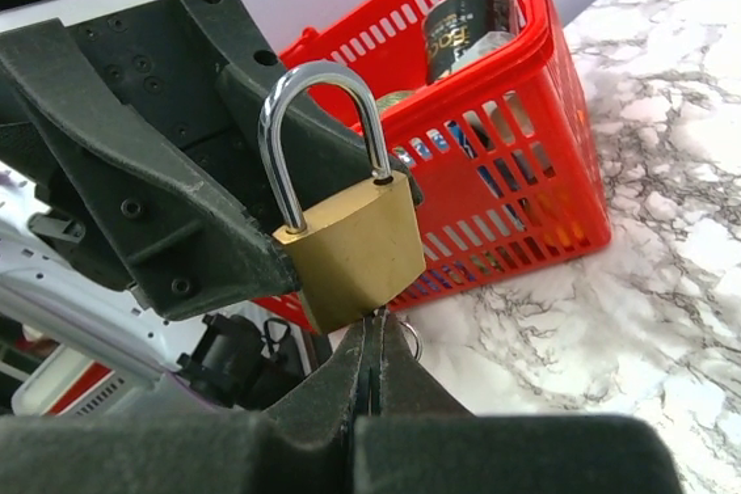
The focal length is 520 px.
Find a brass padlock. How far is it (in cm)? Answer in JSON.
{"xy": [353, 247], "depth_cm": 12.6}
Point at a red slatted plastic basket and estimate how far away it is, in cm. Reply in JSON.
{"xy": [514, 206], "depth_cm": 43.3}
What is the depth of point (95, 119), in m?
0.15
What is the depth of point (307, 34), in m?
0.64
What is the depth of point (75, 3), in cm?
18.1
